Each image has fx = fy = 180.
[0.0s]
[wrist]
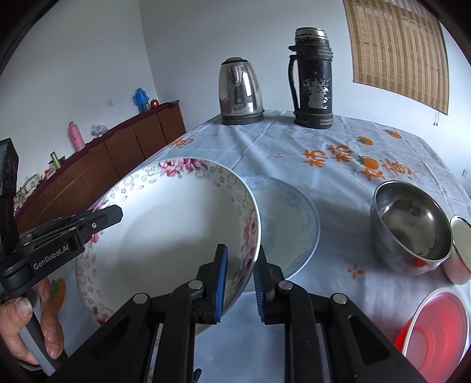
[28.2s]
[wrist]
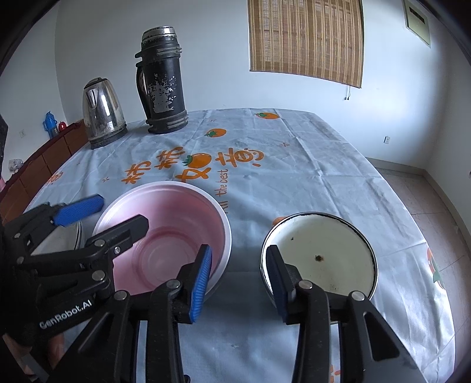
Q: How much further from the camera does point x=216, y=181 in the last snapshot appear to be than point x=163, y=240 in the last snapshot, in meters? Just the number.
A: 0.111
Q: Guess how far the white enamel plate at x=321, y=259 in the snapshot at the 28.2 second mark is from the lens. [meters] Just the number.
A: 0.177
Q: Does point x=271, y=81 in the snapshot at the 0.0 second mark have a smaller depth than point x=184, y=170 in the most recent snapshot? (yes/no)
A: no
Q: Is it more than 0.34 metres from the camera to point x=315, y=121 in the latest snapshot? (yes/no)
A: yes
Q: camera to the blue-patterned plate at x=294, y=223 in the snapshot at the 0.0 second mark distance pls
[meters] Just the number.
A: 0.211
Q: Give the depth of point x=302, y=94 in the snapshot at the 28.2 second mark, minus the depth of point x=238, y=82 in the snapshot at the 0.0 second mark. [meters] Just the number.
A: 0.943
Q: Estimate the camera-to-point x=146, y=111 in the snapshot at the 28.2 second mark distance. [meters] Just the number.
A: 0.457
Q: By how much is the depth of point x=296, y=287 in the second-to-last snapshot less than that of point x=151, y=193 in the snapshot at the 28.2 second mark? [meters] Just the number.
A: 0.085
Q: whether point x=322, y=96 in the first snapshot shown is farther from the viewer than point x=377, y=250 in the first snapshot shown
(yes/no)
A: yes
